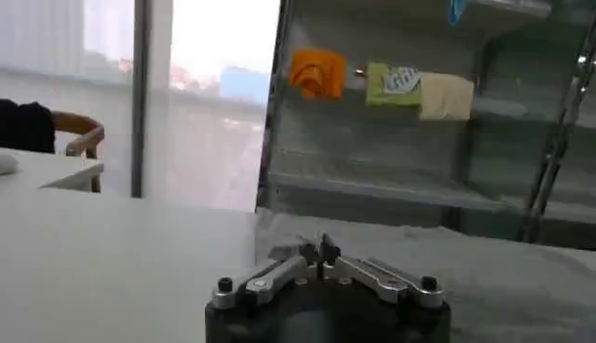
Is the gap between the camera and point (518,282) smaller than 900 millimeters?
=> Yes.
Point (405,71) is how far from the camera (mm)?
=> 1043 millimeters.
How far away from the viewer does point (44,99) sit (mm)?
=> 1584 millimeters.
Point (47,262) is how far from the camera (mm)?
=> 326 millimeters.
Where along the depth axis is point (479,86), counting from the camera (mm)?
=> 1418 millimeters.
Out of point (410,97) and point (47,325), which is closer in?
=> Point (47,325).
